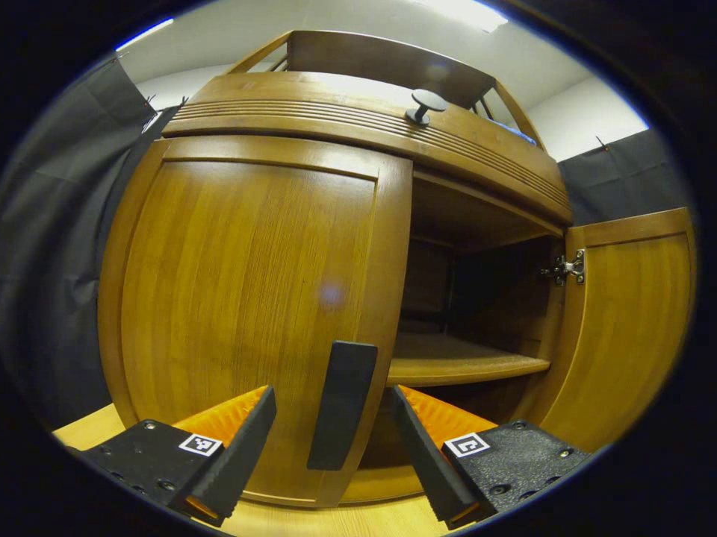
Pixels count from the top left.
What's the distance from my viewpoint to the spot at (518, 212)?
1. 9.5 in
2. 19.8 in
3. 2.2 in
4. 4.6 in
1
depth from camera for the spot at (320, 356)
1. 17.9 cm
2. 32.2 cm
1
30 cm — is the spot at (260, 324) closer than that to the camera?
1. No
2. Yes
2
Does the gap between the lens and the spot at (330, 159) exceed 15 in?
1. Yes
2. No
2
